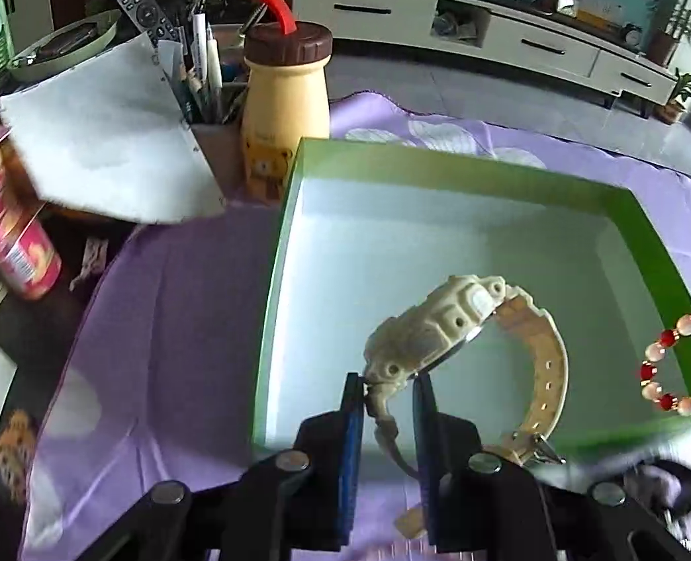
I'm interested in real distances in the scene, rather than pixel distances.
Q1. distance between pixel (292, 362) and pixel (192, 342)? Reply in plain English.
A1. Between pixel (292, 362) and pixel (192, 342), the distance is 6.5 cm.

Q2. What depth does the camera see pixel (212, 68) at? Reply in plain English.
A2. From where the picture was taken, pixel (212, 68) is about 29.9 cm away.

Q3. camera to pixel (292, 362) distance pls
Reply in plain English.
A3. From the viewpoint of this photo, pixel (292, 362) is 24.0 cm away.

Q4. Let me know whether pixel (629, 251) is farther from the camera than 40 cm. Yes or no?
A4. no

